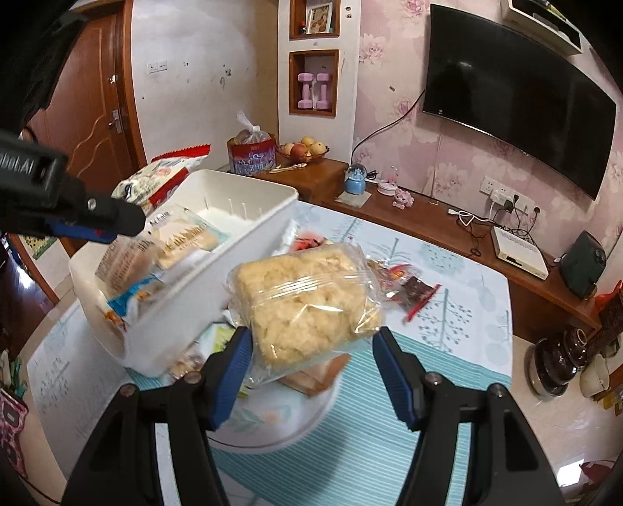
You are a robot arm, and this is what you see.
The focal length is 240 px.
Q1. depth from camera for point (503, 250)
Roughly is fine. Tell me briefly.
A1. 0.80 meters, roughly.

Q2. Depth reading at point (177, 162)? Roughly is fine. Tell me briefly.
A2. Somewhere near 0.13 meters.

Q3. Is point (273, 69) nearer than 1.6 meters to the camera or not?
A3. Nope

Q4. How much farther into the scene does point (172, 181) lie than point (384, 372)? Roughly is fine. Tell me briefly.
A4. 0.03 meters behind.

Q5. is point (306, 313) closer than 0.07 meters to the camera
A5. Nope

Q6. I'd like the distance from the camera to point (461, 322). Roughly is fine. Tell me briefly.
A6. Approximately 0.27 meters.

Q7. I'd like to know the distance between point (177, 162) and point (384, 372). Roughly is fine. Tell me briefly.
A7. Somewhere around 0.17 meters.

